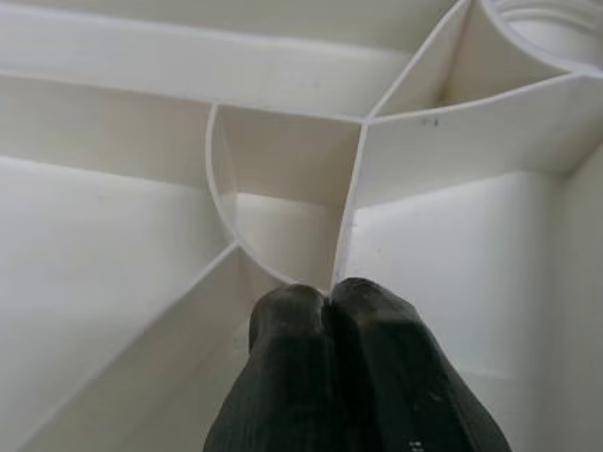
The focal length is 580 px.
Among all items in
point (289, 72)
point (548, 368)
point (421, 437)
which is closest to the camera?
point (421, 437)

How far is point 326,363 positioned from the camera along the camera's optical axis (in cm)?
7.1

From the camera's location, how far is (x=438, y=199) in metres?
0.140

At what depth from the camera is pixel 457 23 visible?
0.138 metres

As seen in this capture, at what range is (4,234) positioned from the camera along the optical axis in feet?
0.470

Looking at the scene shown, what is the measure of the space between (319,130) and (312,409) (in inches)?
2.84

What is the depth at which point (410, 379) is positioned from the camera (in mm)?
66

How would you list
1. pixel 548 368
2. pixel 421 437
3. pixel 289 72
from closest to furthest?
pixel 421 437
pixel 548 368
pixel 289 72

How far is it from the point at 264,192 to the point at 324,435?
0.296 feet

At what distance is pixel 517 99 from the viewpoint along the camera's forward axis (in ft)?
0.388

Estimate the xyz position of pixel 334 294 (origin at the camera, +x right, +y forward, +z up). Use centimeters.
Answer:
(0.5, 9.1, -1.1)

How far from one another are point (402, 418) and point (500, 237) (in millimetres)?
85

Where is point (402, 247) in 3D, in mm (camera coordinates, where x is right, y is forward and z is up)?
(23, 133, -5)

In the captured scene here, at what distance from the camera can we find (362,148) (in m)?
0.124

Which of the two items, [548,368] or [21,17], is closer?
[548,368]

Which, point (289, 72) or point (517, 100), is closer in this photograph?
point (517, 100)

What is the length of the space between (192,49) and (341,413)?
13.6 centimetres

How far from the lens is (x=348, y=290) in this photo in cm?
8.8

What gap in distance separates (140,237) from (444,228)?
0.073 metres

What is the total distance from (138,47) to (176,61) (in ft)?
0.044

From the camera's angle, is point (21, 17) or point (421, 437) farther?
point (21, 17)

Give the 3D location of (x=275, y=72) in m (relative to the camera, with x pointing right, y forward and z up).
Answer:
(-0.007, 0.164, 0.043)

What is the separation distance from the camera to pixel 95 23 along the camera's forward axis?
0.564 feet
